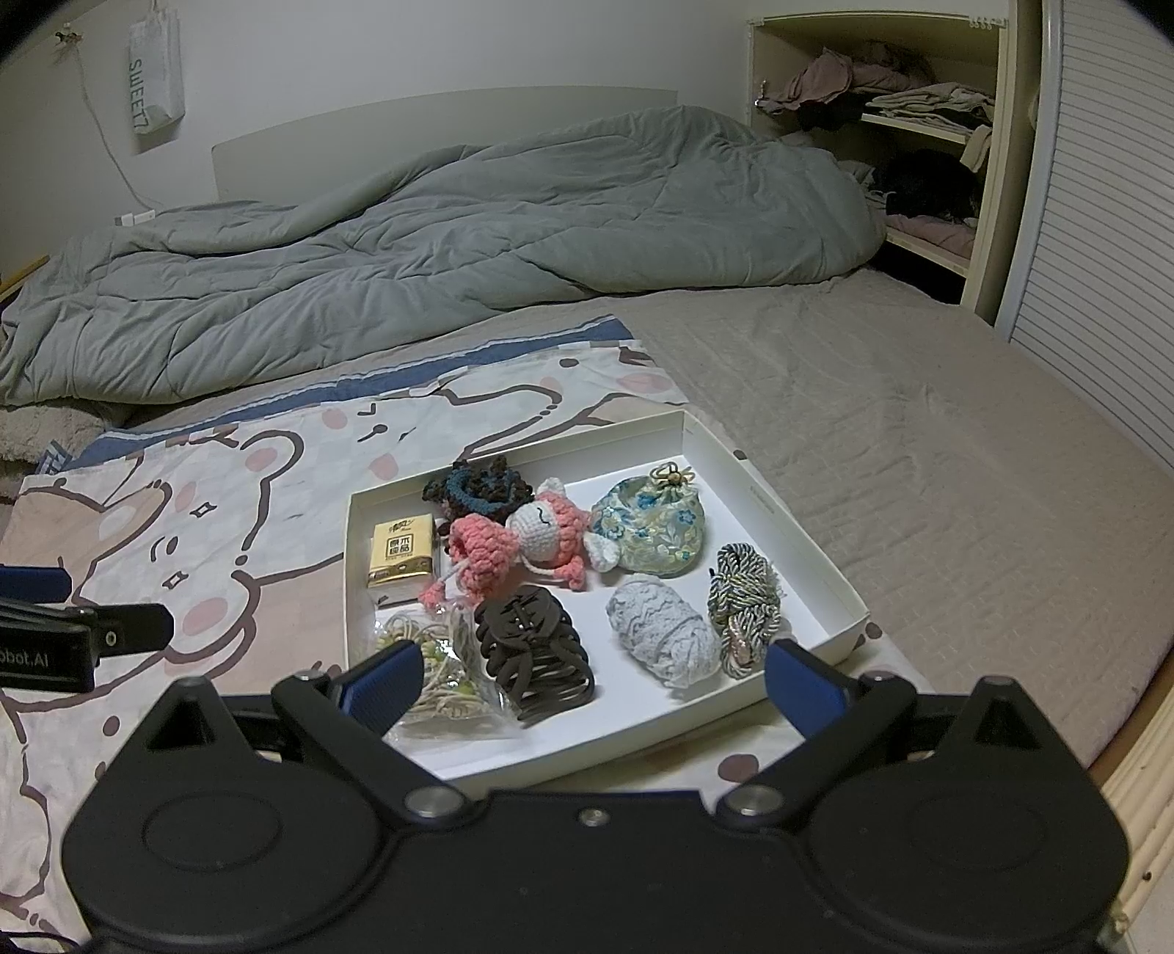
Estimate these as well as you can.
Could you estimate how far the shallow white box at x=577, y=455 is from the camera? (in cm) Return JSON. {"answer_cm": 48.7}
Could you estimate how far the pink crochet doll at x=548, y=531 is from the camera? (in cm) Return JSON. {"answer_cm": 38.8}
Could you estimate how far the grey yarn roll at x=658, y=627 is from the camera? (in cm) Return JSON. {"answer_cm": 32.3}
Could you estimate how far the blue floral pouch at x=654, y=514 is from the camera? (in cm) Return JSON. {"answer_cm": 41.7}
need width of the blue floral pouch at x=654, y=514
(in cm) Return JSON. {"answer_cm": 7.2}
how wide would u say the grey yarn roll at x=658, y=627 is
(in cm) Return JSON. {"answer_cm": 4.7}
